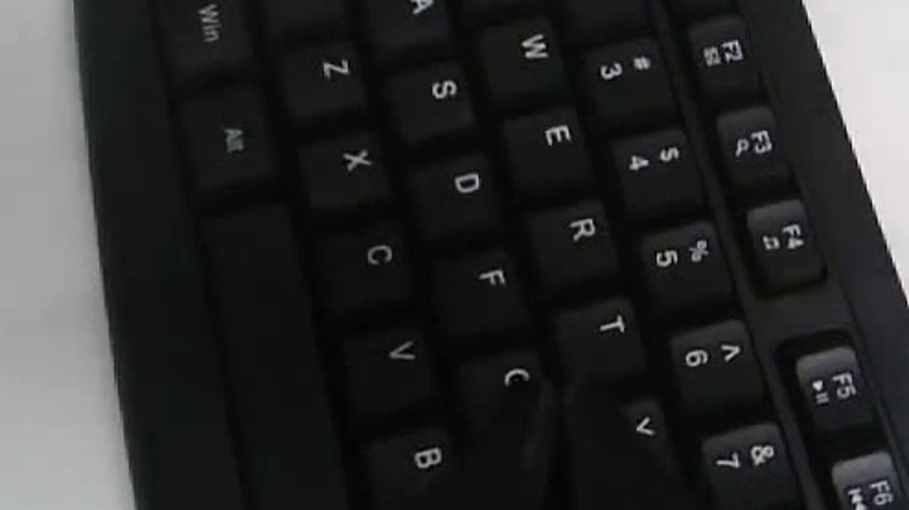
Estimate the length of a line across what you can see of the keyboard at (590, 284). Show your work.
Actual size ≈ 14.8 cm
Edges: (112, 338), (885, 251)
Size in pixels = √((885 - 112)² + (338 - 251)²) = 778 px
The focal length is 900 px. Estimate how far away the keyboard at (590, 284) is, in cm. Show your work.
Distance from the camera = focal length · actual size / size in pixels = 900 · 14.8 / 778 = 17.1 cm
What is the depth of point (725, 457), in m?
0.16
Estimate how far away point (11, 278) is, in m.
0.18
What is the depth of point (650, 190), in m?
0.17
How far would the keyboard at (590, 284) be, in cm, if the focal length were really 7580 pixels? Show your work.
Distance from the camera = focal length · actual size / size in pixels = 7580 · 14.8 / 778 = 144.2 cm
